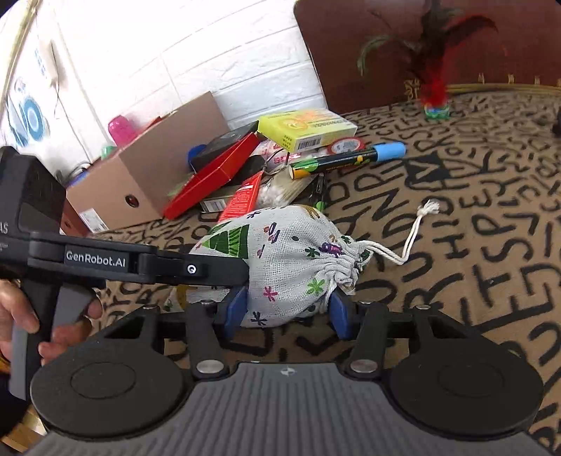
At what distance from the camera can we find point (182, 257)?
0.131 m

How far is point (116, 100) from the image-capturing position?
0.554 m

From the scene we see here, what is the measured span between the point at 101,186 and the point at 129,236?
0.097 m

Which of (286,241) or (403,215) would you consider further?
(403,215)

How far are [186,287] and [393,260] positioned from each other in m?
0.148

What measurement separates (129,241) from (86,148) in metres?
0.639

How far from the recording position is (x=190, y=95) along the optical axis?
20.64 inches

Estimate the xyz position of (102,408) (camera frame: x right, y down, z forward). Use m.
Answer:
(-0.037, 0.036, 0.033)

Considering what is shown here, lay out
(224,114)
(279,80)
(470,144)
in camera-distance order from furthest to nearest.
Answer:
(224,114) → (279,80) → (470,144)

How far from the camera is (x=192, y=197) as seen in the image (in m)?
0.302

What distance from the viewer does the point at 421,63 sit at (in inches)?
10.70

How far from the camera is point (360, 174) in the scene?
0.277 m

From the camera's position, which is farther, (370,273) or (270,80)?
(270,80)

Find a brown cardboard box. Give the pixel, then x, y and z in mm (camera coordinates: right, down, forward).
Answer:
(148, 175), at (-208, -79, 343)

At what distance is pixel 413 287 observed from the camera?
15.5 cm

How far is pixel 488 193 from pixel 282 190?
7.74 inches

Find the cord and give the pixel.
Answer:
(413, 234)

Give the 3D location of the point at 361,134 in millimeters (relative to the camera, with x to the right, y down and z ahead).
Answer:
(104, -135, 348)

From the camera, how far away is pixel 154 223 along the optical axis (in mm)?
368
